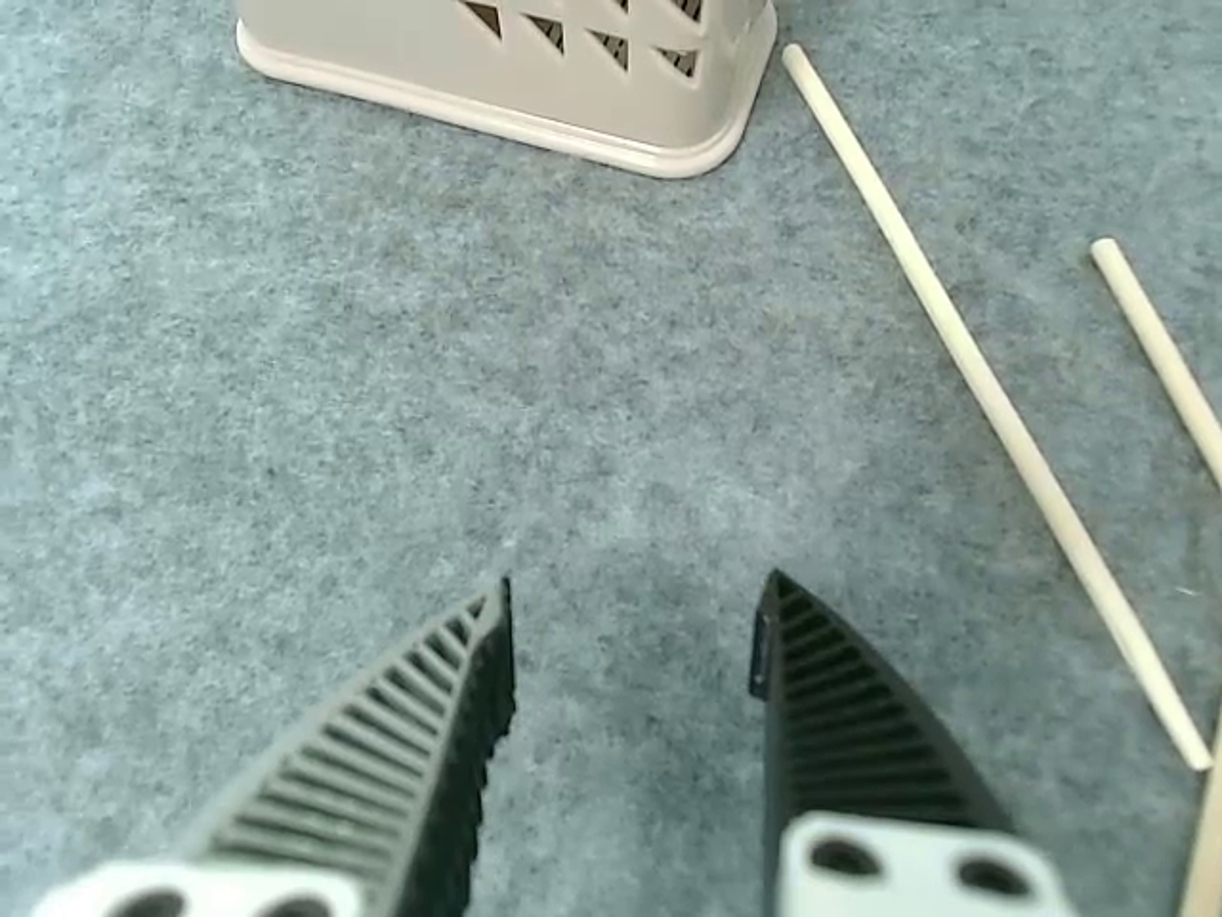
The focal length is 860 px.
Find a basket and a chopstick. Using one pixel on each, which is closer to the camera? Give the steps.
Basket: pixel (516, 85), depth ≈ 22.3 cm
Chopstick: pixel (995, 402), depth ≈ 20.0 cm
Comparison: 20.0 < 22.3
Closer: chopstick
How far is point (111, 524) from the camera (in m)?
0.197
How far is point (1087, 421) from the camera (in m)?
0.200
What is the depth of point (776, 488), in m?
0.196
